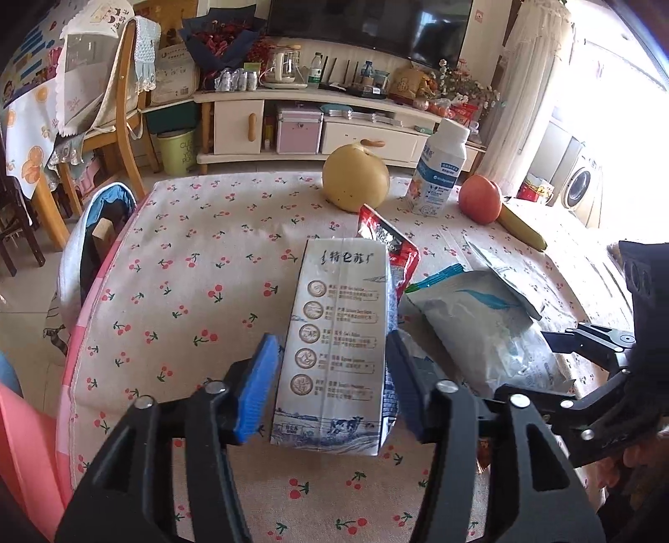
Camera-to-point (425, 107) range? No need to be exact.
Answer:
1179 mm
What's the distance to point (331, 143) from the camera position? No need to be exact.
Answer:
1200 mm
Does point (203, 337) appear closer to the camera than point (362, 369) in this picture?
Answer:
no
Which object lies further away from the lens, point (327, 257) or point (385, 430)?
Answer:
point (327, 257)
